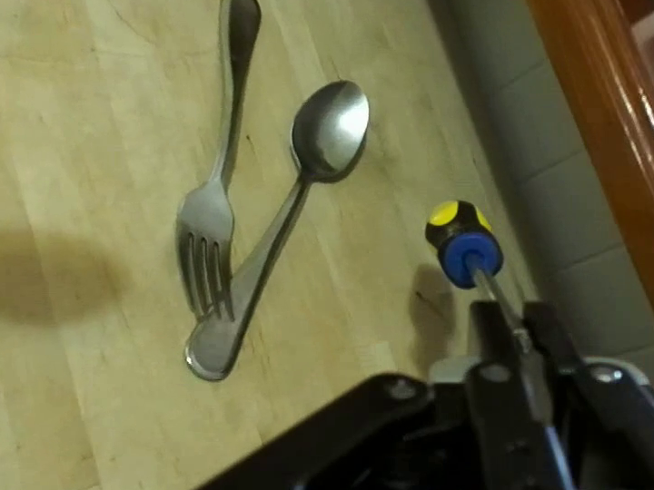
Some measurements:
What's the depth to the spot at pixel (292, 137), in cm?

37.0 cm

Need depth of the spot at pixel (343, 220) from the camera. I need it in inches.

14.8 in

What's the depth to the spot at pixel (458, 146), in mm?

470 mm

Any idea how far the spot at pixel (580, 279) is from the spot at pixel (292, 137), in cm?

28.1 cm

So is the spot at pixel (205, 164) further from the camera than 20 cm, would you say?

Yes

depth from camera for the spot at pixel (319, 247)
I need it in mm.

359 mm

